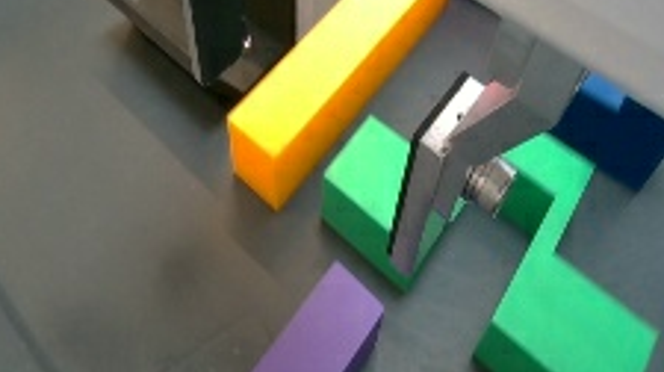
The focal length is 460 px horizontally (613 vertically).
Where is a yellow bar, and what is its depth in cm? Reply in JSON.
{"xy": [281, 131], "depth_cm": 25.7}
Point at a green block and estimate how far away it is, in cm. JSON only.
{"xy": [361, 187], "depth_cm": 24.8}
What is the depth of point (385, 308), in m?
0.250
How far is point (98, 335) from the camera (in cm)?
24.9
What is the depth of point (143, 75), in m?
0.335
